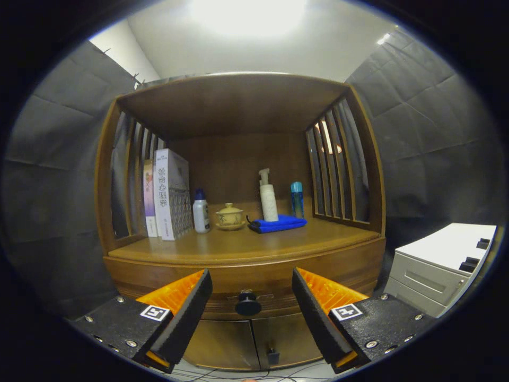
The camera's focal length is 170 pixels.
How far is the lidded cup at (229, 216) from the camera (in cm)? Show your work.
Real size ≈ 7.8 cm
Edge pixels: (216, 217), (244, 215)
Size in pixels = √((244 - 216)² + (217 - 215)²) = 28 px
Depth = focal length × real size / size in pixels = 170 × 7.8 / 28 = 47.4 cm
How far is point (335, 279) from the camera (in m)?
0.247
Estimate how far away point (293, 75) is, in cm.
26.6
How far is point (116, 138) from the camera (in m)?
0.294
